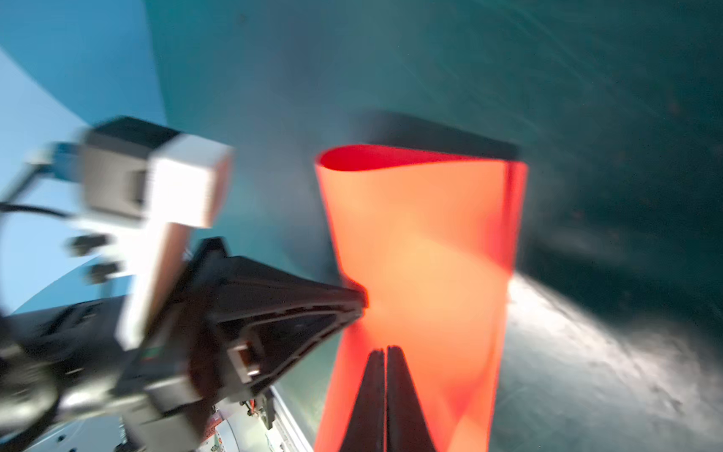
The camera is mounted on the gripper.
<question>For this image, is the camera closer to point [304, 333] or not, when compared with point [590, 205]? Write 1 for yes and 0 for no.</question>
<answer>0</answer>
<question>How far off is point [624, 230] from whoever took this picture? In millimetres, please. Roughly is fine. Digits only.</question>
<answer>75</answer>
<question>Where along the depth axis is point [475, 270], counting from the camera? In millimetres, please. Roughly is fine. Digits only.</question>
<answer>114</answer>
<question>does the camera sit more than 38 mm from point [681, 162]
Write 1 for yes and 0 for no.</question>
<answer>1</answer>
